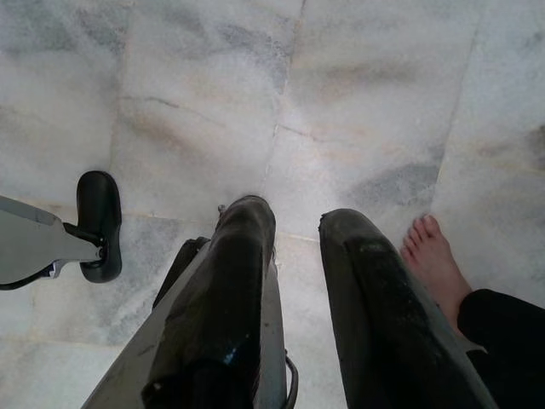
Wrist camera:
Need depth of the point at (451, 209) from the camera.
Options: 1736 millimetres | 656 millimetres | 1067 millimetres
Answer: 656 millimetres
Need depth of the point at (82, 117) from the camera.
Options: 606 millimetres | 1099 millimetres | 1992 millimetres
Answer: 606 millimetres
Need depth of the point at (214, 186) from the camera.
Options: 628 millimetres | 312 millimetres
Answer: 628 millimetres
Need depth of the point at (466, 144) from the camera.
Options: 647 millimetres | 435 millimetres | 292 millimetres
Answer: 647 millimetres
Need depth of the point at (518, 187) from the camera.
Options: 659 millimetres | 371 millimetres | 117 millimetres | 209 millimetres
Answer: 659 millimetres
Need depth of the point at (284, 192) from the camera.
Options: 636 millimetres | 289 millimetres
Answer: 636 millimetres
